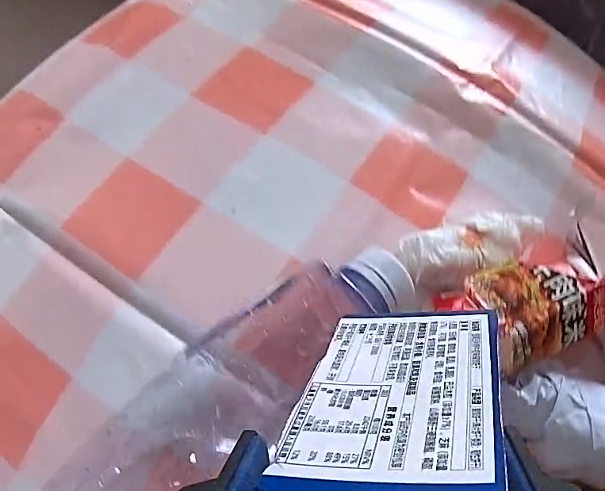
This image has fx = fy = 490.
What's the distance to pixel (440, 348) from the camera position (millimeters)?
Roughly 138 mm.
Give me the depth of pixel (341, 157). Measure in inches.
Roughly 11.1 in.
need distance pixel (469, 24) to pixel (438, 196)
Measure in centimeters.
Roughly 18.3 cm.
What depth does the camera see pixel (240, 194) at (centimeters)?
Roughly 26.3 cm.
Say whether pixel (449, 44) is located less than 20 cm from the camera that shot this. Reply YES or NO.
NO.
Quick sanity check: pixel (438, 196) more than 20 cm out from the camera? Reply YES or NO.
YES.
